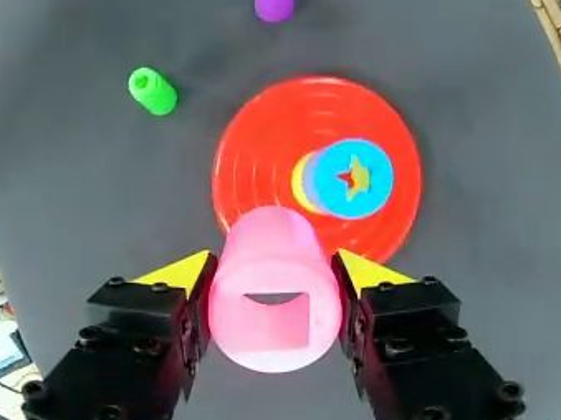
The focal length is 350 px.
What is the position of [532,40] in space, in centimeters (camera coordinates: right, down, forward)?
(28.4, -17.1, 28.2)

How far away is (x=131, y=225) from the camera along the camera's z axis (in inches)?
11.19

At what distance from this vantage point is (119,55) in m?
0.273

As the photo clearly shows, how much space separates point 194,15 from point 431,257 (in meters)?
0.305

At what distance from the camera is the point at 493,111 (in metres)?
0.286

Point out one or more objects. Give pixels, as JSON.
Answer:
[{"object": "hollow pink cylinder", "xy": [275, 323]}]

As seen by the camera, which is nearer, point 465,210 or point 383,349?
point 383,349

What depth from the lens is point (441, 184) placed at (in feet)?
0.949

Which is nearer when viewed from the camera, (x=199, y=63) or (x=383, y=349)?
(x=383, y=349)

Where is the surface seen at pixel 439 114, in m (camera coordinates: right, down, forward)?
(0.144, -0.081, 0.285)

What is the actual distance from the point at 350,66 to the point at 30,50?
1.071ft

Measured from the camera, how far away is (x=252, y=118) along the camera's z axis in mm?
259

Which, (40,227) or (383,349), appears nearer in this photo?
(383,349)

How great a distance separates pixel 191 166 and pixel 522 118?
32.5 centimetres

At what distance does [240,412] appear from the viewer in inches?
11.71

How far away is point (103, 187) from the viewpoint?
281 mm

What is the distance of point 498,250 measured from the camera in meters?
0.295

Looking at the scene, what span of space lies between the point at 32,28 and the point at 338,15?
12.70 inches
